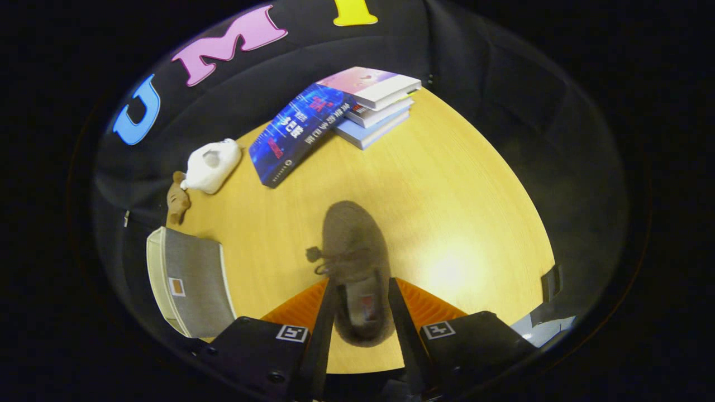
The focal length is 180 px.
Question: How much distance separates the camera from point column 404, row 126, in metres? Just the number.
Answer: 0.361

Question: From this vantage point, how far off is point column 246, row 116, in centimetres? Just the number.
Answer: 47.0

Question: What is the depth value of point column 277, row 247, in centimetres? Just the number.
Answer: 31.9

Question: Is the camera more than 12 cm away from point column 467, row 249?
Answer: Yes.

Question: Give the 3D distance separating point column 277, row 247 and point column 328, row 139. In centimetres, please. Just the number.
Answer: 29.1

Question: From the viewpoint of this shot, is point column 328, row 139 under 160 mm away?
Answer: No.

